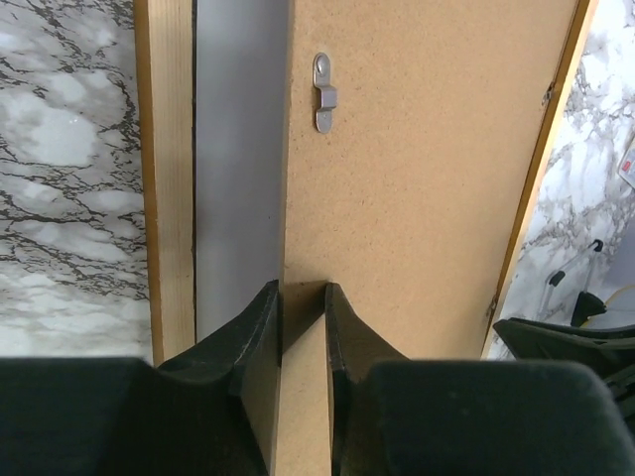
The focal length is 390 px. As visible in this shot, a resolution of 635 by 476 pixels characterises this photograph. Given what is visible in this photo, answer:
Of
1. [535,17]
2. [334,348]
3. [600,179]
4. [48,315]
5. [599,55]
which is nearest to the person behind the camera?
[334,348]

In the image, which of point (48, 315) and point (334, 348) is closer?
point (334, 348)

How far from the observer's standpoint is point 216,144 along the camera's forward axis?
179 millimetres

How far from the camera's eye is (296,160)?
13.3cm

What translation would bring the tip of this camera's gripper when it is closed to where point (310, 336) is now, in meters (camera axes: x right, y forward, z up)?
(0.002, 0.017, -0.021)

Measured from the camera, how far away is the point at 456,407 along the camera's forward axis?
0.105ft

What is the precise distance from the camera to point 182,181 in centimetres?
15.7

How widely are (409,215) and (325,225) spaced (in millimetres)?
65

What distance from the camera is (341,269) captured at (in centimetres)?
17.0

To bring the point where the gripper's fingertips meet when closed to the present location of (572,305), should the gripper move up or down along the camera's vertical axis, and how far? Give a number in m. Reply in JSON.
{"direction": "down", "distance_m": 0.084}

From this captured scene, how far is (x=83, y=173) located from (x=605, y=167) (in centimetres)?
57.6

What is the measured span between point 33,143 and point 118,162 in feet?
0.093

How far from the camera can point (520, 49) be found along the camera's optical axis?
0.814 ft

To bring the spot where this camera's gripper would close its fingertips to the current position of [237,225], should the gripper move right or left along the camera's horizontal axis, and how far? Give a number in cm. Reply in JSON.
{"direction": "left", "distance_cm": 3.6}

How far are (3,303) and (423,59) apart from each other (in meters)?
0.200

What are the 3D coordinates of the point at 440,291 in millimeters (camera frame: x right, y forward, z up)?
(82, 266, -33)

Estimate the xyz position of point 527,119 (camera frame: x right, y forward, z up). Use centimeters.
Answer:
(15.8, 29.5, 9.4)

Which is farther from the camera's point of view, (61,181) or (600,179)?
(600,179)

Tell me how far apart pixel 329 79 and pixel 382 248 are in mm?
86

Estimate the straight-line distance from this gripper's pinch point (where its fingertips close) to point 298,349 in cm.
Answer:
2.9

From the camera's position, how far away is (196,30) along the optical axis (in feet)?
0.512

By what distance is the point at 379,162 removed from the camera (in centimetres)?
16.8

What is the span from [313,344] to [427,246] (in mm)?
97

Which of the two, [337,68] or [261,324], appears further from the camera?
[337,68]

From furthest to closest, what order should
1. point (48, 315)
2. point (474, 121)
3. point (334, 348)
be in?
point (474, 121) → point (48, 315) → point (334, 348)

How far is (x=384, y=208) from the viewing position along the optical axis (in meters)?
0.181

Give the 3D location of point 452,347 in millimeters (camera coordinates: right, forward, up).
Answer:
(113, 332, -90)
